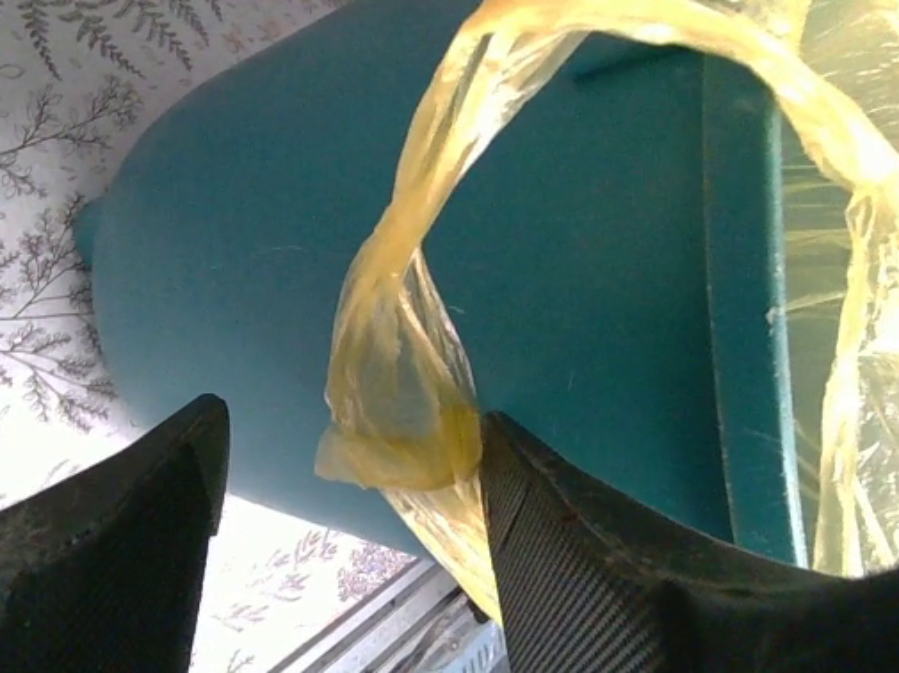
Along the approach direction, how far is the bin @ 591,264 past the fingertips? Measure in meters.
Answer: Around 0.007 m
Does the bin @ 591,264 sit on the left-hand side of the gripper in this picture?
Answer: No
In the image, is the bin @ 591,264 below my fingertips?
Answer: No
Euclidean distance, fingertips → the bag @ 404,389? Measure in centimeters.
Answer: Around 1.5 cm
